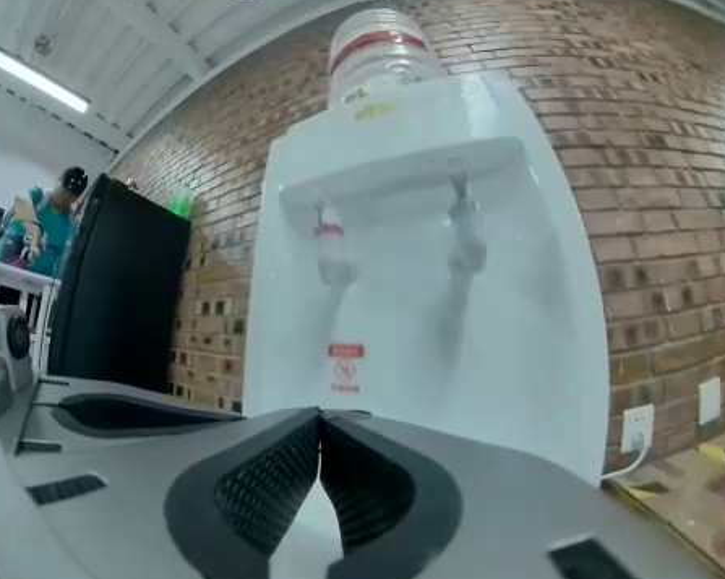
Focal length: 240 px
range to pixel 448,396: 18.3 centimeters.
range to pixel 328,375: 21.2 centimeters.
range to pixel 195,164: 95.8 centimeters.
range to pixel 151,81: 136.7 centimeters.
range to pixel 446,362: 18.9 centimeters.
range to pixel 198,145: 100.1 centimeters.
